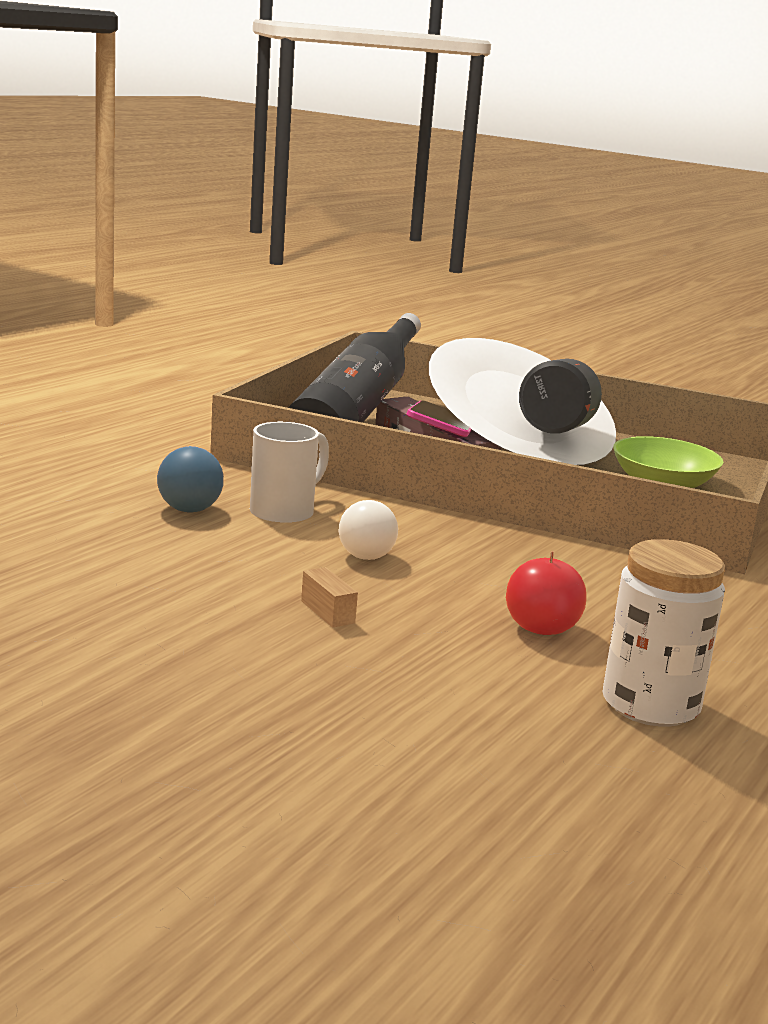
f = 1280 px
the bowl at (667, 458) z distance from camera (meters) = 1.54
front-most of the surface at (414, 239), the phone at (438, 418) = phone at (438, 418)
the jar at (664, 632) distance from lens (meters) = 0.94
